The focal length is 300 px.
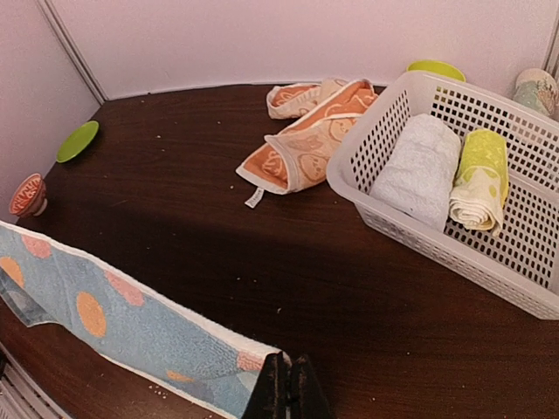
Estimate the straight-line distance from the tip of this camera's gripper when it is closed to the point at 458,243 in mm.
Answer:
196

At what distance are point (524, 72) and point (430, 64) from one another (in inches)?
7.61

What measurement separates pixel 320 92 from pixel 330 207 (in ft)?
0.72

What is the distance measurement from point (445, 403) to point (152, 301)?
29.2 cm

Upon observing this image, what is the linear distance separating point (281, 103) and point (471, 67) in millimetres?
389

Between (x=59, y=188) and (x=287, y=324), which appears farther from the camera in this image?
(x=59, y=188)

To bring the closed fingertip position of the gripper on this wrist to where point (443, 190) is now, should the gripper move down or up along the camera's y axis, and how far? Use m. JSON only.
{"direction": "up", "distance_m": 0.074}

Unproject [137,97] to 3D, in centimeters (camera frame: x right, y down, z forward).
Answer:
(-41.2, -31.1, 72.5)

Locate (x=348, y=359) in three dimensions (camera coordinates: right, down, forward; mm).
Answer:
(68, 159, 279)

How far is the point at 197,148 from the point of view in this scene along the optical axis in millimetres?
522

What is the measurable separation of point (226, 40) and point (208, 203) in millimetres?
383

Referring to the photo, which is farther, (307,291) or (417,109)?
(417,109)

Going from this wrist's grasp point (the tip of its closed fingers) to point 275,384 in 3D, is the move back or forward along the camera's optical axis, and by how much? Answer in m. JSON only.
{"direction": "back", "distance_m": 0.020}

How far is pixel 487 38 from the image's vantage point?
0.40 metres

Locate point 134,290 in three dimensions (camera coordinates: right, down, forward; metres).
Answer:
(-0.093, 0.052, 0.165)

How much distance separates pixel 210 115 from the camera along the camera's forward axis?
1.895 ft

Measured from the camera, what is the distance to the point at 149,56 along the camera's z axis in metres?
0.64

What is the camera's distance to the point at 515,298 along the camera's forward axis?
0.23m

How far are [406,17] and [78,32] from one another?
0.84m

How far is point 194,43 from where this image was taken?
0.59 metres

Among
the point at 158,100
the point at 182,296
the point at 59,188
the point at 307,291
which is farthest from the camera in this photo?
the point at 158,100

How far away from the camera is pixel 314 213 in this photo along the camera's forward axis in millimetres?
393

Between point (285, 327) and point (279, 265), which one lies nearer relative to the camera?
point (285, 327)

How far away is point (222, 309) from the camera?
1.108ft

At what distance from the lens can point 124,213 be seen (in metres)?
0.47

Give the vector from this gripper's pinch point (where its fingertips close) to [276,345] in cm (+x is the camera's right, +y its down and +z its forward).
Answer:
(-1.0, 9.7, 21.1)

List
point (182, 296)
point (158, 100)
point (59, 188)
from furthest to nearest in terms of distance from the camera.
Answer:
1. point (158, 100)
2. point (59, 188)
3. point (182, 296)
